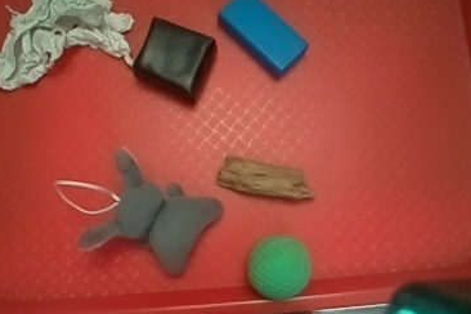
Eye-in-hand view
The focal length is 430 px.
| length estimate for the smooth block | 62 millimetres |
| the green ball width, estimated | 41 millimetres |
| the grey toy observed depth | 264 millimetres |
| 3D distance between the wood chip near (265, 178) and the grey toy near (152, 220) | 79 millimetres |
| the smooth block est. width | 32 millimetres |
| the black box width, estimated | 46 millimetres |
